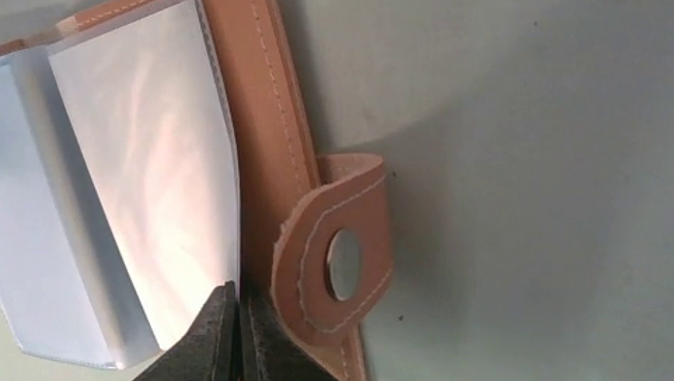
1. Could you check which is nearer to the camera, the spot at (28, 69) or the spot at (568, 320)?
Between the spot at (28, 69) and the spot at (568, 320), the lens is nearest to the spot at (568, 320).
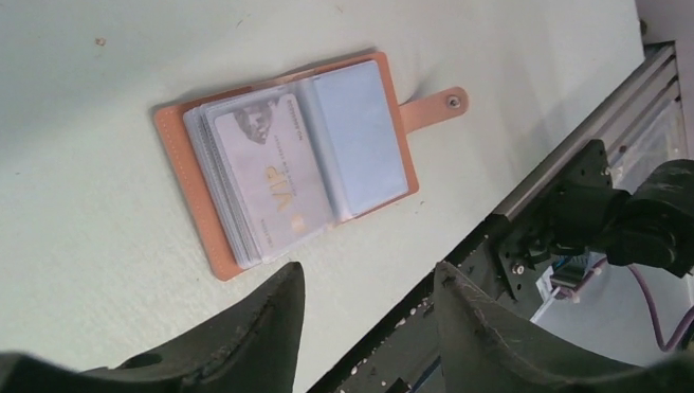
2. Could you check which is nearer to the camera, the spot at (668, 107) or the spot at (551, 130)?
Between the spot at (668, 107) and the spot at (551, 130), the lens is nearest to the spot at (551, 130).
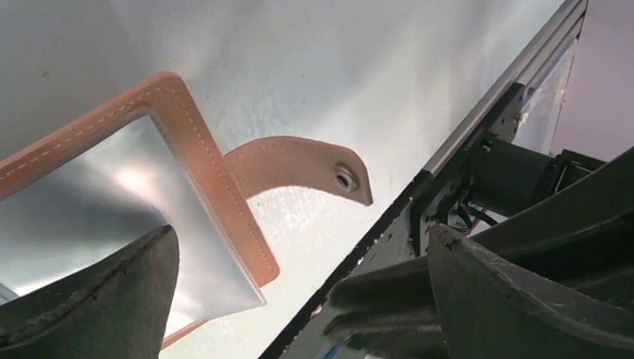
3. Could you check which is nearer to the camera, the spot at (494, 262) or the spot at (453, 153)?
Between the spot at (494, 262) and the spot at (453, 153), the lens is nearest to the spot at (494, 262).
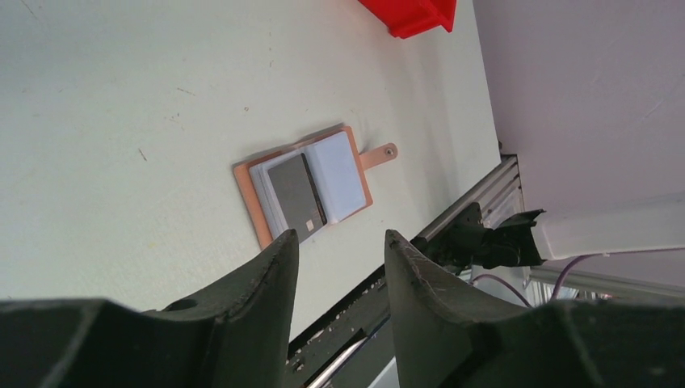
4. Could you check which is nearer to the camera, the spot at (383, 98) or the spot at (446, 65)?
Between the spot at (383, 98) and the spot at (446, 65), the lens is nearest to the spot at (383, 98).
